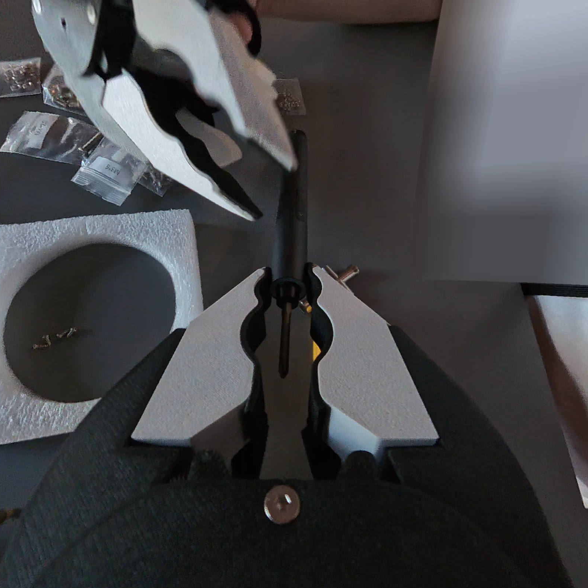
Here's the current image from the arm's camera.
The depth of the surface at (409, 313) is 19.5 cm.
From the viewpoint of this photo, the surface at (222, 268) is 19.0 cm away.
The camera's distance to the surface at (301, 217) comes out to 15.2 cm.
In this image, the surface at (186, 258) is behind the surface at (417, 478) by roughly 11.8 cm.
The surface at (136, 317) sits 17.1 cm from the camera.
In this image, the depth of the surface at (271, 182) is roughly 22.0 cm.
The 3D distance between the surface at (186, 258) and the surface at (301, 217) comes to 7.3 cm.
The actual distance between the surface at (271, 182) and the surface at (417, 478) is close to 20.5 cm.
